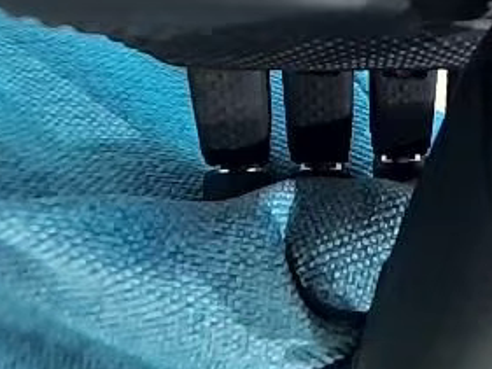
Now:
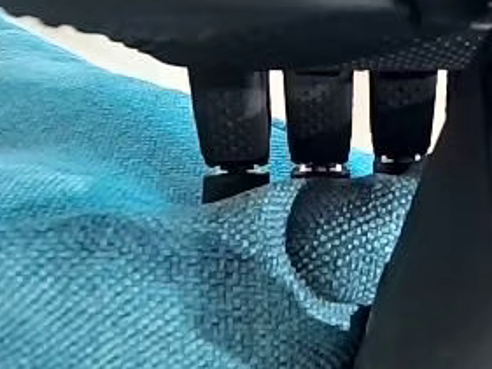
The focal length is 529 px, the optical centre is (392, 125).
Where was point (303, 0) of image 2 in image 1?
on the gripper
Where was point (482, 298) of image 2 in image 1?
on the gripper
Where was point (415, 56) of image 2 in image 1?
on the gripper
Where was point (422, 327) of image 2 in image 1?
on the gripper
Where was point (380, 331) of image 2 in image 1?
on the gripper
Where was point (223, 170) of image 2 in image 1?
on the gripper
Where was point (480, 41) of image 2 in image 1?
on the gripper
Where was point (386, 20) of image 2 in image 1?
on the gripper
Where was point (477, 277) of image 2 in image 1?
on the gripper
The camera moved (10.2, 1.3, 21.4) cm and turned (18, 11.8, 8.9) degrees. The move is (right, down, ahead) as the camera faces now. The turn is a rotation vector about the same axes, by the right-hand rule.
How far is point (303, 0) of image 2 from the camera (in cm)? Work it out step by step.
Match in image 1: it moves with the camera, so can't triangulate
Depth by eye ≈ 6.2 cm
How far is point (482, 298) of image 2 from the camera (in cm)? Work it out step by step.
Match in image 1: it moves with the camera, so can't triangulate
Depth by eye ≈ 6.4 cm
